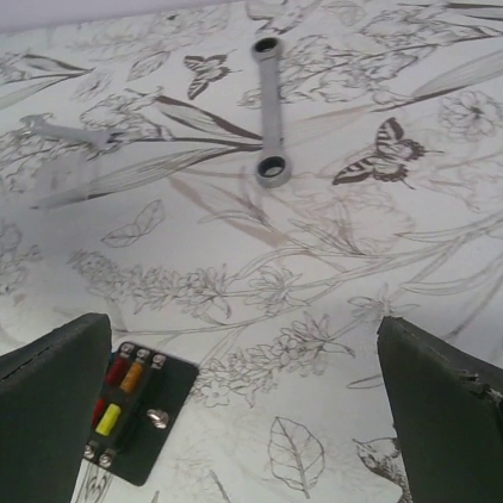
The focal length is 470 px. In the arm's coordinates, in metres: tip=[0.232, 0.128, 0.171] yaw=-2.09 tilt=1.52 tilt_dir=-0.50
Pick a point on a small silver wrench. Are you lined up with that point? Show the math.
Small silver wrench: pixel (274, 171)
Going straight down, the gripper lands at: (319, 461)
Gap right in the image ≈ -0.018 m
Gap up in the image ≈ 0.250 m
Image right, in the arm's axes = (cos(yaw), sin(yaw)) = (cos(-2.09), sin(-2.09)) = (-0.496, -0.868)
Image up, in the arm's axes = (-sin(yaw), cos(yaw)) = (0.868, -0.496)
Move = gap right × image right + gap up × image up = -0.018 × (-0.496, -0.868) + 0.250 × (0.868, -0.496) = (0.226, -0.108) m
Target = tip + move = (0.232, 0.128) + (0.226, -0.108) = (0.458, 0.020) m
Distance to move = √(0.226² + (-0.108)²) = 0.250 m
Lined up (within 0.02 m)? 0.250 ≥ 0.02, so no
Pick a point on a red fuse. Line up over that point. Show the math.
Red fuse: pixel (116, 374)
Going straight down, the gripper lands at: (319, 461)
Gap right in the image ≈ -0.130 m
Gap up in the image ≈ 0.059 m
Image right, in the arm's axes = (cos(yaw), sin(yaw)) = (cos(-2.09), sin(-2.09)) = (-0.496, -0.868)
Image up, in the arm's axes = (-sin(yaw), cos(yaw)) = (0.868, -0.496)
Move = gap right × image right + gap up × image up = -0.130 × (-0.496, -0.868) + 0.059 × (0.868, -0.496) = (0.116, 0.084) m
Target = tip + move = (0.232, 0.128) + (0.116, 0.084) = (0.348, 0.212) m
Distance to move = √(0.116² + 0.084²) = 0.143 m
Already lined up (within 0.02 m)? 0.143 ≥ 0.02, so no
